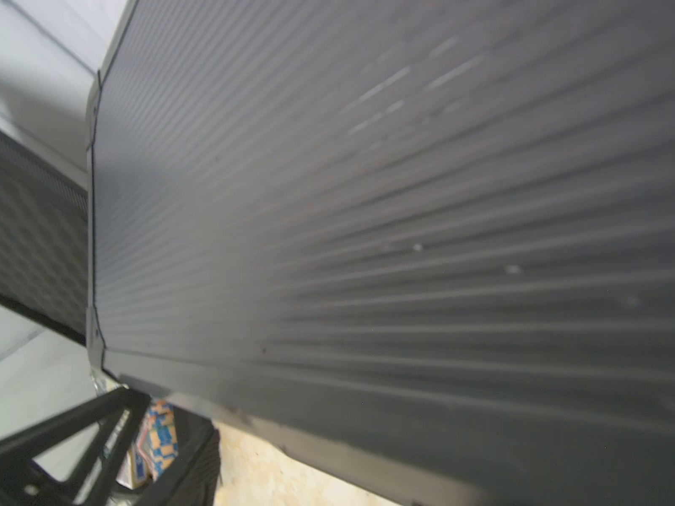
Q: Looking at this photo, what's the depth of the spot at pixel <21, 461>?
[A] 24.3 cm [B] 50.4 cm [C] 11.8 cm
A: [C] 11.8 cm
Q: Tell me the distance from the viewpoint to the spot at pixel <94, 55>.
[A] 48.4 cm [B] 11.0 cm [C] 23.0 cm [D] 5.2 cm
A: [C] 23.0 cm
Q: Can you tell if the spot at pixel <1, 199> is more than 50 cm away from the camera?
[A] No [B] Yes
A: [A] No
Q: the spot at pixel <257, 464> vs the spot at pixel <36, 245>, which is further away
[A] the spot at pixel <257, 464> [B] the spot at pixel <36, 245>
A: [B] the spot at pixel <36, 245>
